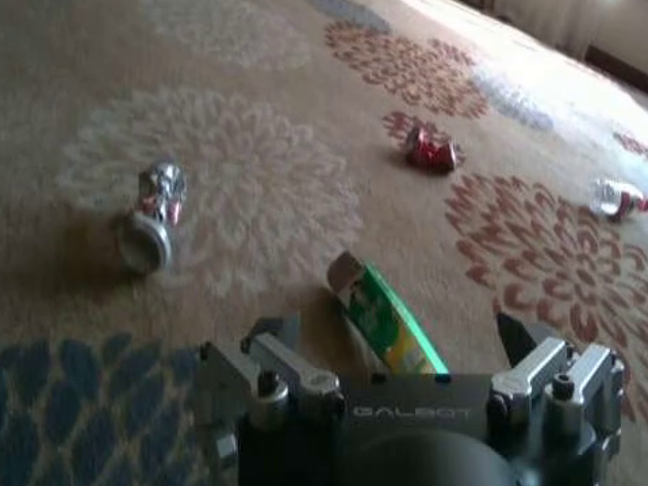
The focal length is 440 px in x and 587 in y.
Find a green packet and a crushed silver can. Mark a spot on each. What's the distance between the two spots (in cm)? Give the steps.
Green packet: pixel (394, 335), depth: about 49.8 cm
Crushed silver can: pixel (145, 228), depth: about 46.1 cm
Offset in the image plane: about 27.9 cm
Depth offset = 49.8 - 46.1 = 3.7 cm
Straight-line distance = sqrt(offset in the image plane^2 + depth offset^2) = sqrt(27.9^2 + 3.7^2) = 28.1 cm
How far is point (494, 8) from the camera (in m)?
3.246
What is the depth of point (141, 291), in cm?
46.4
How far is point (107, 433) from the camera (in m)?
0.354
